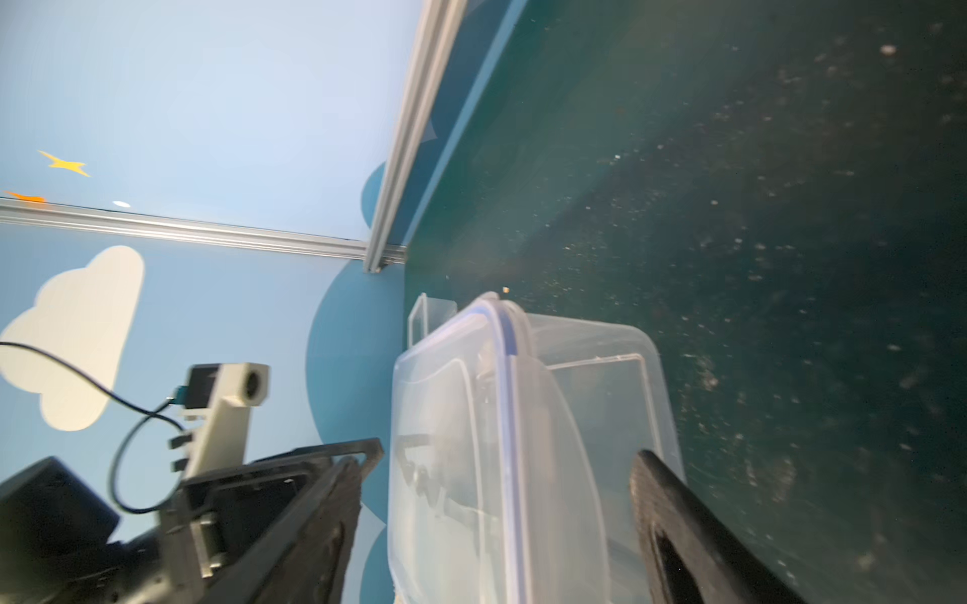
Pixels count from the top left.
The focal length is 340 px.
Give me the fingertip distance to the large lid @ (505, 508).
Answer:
1.4 cm
